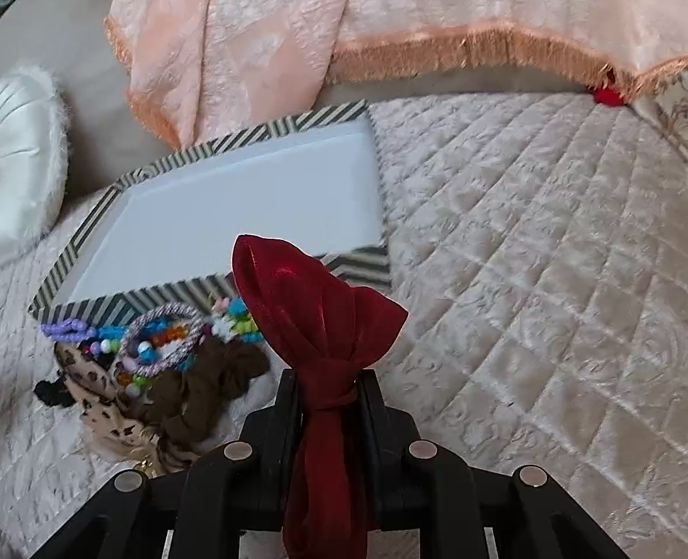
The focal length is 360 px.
What distance is the spot at column 472, row 297 from the camera at? Give it in centimetres. Reply in plain English.
The range from the camera to the spot at column 472, row 297 is 19.4 cm.
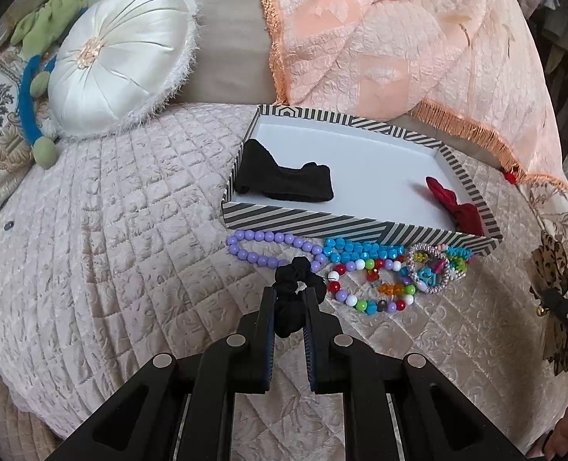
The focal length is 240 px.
What distance is the spot at column 468, row 99 from the camera at? Give it in centimetres. Reply in plain English.
The range from the camera to the spot at column 468, row 99 is 33.7 cm.
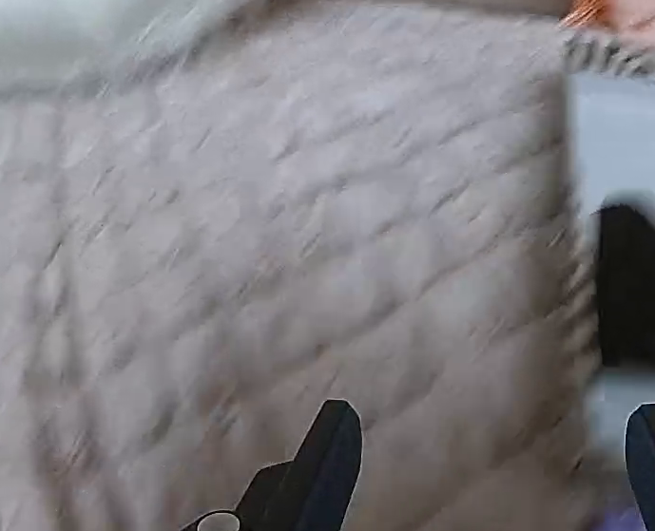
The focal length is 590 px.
What distance is the spot at column 543, row 308 from the camera at? Give it in centimetres. Reply in plain English.
The range from the camera to the spot at column 543, row 308 is 20.9 cm.
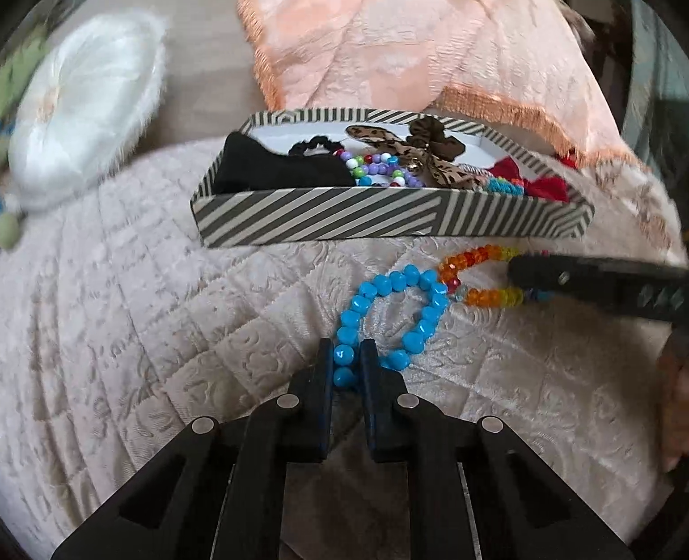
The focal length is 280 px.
What distance is the spot at column 433, row 502 from the camera at? Give it in centimetres. Reply in plain English.
The range from the camera to the spot at column 433, row 502 is 4.1 cm.
